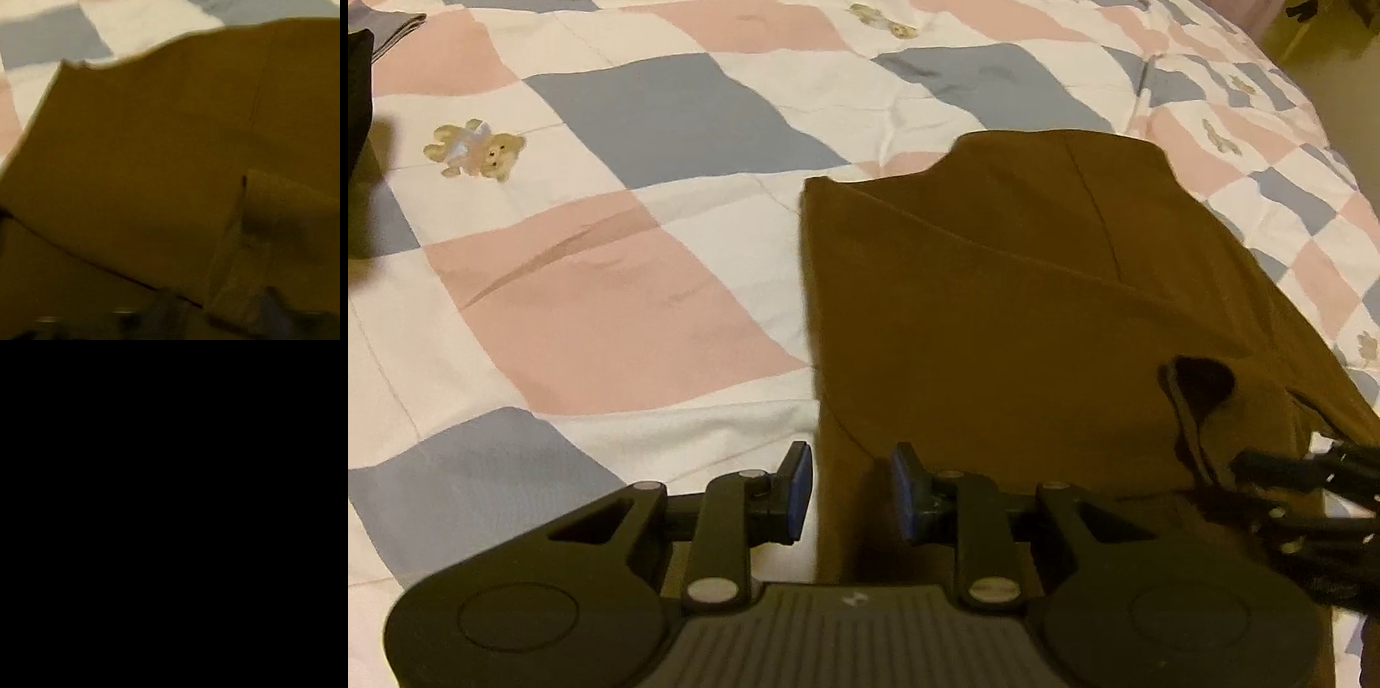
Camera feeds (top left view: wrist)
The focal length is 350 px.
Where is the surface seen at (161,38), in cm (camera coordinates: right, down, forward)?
(-1.2, -13.7, 35.4)

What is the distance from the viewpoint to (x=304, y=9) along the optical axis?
321 mm

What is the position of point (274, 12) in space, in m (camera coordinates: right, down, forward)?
(0.100, -0.164, 0.327)

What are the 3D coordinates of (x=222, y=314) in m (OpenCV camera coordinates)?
(0.023, 0.065, 0.149)

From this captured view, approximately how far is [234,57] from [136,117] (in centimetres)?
9.6

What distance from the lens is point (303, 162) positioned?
0.672 feet

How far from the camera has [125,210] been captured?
212 millimetres

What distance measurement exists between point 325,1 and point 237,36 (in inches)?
4.75

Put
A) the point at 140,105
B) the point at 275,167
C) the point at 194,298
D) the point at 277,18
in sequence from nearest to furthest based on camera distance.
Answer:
the point at 194,298 < the point at 275,167 < the point at 140,105 < the point at 277,18

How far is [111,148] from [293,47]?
0.545 ft

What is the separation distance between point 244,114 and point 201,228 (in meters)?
0.10

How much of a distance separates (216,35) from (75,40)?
173mm

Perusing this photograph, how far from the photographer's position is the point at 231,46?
29.1 centimetres

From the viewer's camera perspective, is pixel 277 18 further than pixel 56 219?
Yes

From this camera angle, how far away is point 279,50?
0.27 meters

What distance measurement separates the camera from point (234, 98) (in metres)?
0.25

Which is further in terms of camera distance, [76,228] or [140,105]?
[140,105]

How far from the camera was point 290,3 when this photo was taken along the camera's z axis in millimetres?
331

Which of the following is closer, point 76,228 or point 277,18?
point 76,228

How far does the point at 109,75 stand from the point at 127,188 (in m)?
0.13

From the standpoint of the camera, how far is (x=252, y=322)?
144mm

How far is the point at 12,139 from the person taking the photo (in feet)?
1.05

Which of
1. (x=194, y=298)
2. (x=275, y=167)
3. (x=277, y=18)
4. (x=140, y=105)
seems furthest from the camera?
(x=277, y=18)
